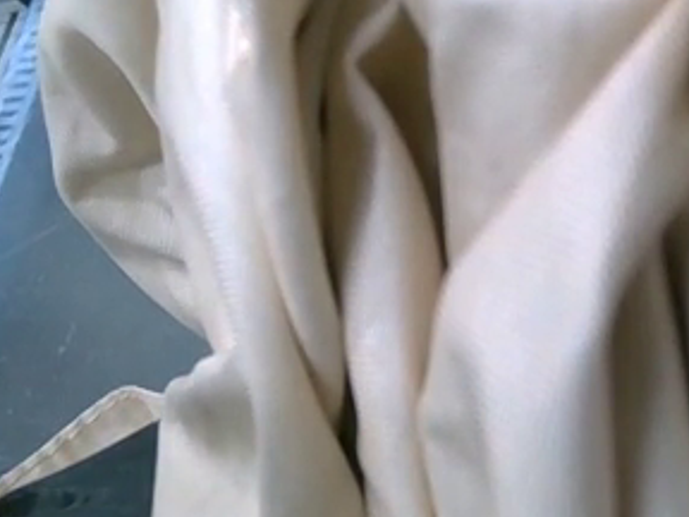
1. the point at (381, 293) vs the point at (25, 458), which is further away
Looks like the point at (25, 458).
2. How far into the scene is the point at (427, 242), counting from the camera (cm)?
The depth is 6.7 centimetres.
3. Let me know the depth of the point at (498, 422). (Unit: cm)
Roughly 6.0 centimetres.
